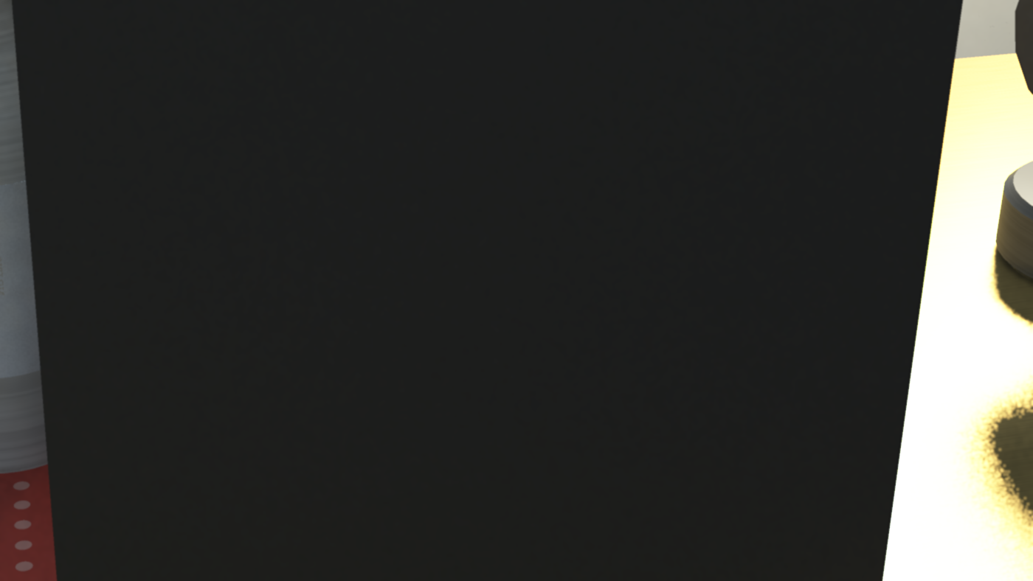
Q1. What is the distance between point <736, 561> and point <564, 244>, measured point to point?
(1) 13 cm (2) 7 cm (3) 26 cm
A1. 1

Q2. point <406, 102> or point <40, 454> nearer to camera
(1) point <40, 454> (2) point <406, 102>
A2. 2

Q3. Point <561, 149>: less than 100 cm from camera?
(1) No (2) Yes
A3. 2

